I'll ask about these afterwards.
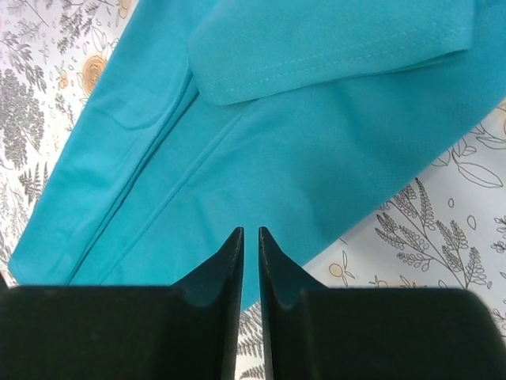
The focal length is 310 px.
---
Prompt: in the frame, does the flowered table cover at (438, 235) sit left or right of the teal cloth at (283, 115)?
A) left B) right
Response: B) right

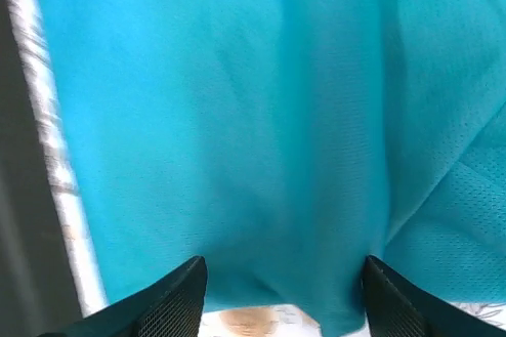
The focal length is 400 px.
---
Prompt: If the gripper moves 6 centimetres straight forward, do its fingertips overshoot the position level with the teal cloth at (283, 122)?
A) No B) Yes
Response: B) Yes

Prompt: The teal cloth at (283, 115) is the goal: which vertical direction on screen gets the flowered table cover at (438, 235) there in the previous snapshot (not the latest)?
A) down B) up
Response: B) up

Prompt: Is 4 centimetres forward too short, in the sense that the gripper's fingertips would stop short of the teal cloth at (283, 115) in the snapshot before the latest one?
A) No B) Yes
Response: B) Yes

